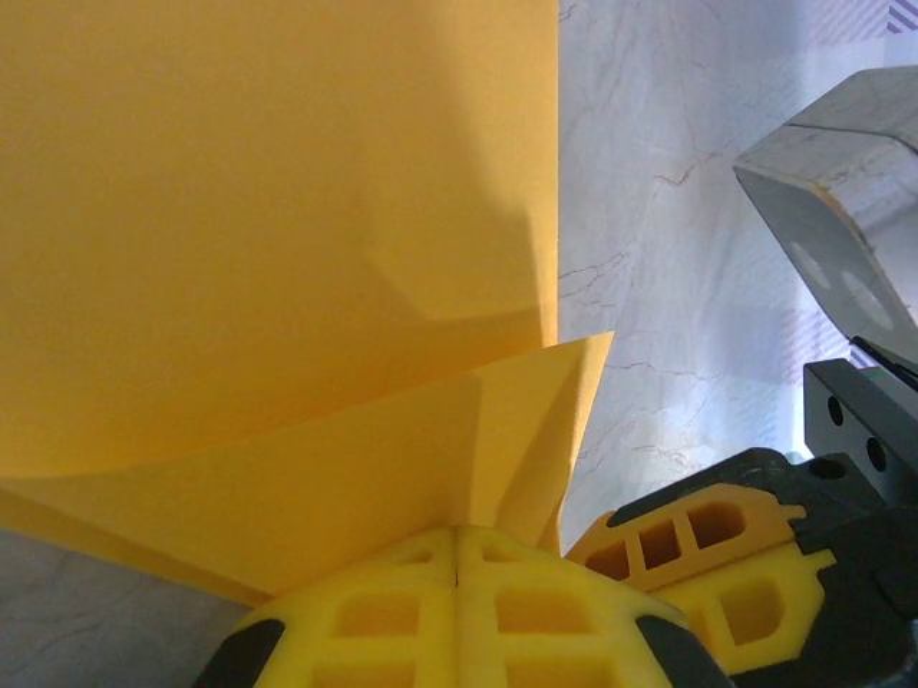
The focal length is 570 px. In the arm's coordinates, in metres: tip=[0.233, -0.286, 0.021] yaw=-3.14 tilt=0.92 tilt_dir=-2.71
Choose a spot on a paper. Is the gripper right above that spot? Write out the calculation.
Paper: at (274, 244)
Where the gripper would land: (430, 548)
Error right in the image ≈ -0.029 m
Error up in the image ≈ 0.050 m
Image right, in the arm's axes = (cos(yaw), sin(yaw)) = (cos(-3.14), sin(-3.14)) = (-1.000, -0.002)
Image up, in the arm's axes = (-sin(yaw), cos(yaw)) = (0.002, -1.000)
Move = error right * image right + error up * image up = -0.029 * (-1.000, -0.002) + 0.050 * (0.002, -1.000) = (0.029, -0.050) m
New position = tip + move = (0.233, -0.286) + (0.029, -0.050) = (0.262, -0.336) m
Length of the move = sqrt(0.029^2 + (-0.050)^2) = 0.058 m
Lined up (within 0.02 m)? 0.058 >= 0.02, so no
